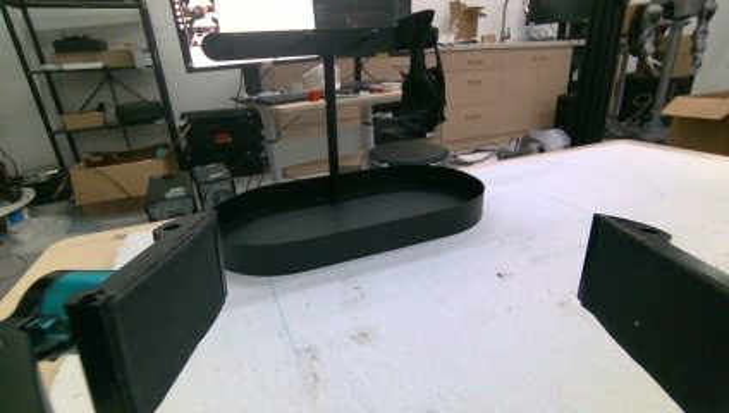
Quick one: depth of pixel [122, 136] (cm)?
279

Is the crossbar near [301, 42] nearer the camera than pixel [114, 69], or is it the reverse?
crossbar near [301, 42]

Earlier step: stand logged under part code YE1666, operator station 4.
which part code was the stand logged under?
The stand was logged under part code YE1666.

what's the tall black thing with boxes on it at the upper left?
an open shelving rack

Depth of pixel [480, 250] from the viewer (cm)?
34

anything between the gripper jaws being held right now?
no, nothing held

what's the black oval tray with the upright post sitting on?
It's sitting on the white work surface in front of the gripper.

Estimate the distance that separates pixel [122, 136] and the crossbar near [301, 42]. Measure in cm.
301

